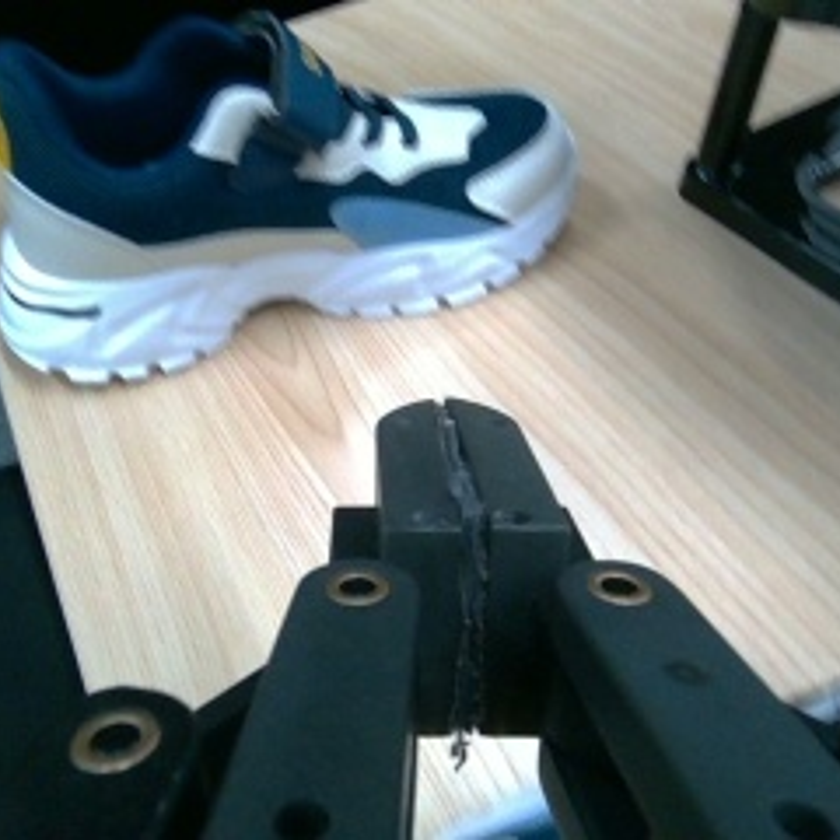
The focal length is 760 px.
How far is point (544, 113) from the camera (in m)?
0.282
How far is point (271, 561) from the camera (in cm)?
23.0
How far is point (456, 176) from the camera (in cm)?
26.6
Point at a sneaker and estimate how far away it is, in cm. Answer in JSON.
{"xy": [232, 183], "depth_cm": 23.6}
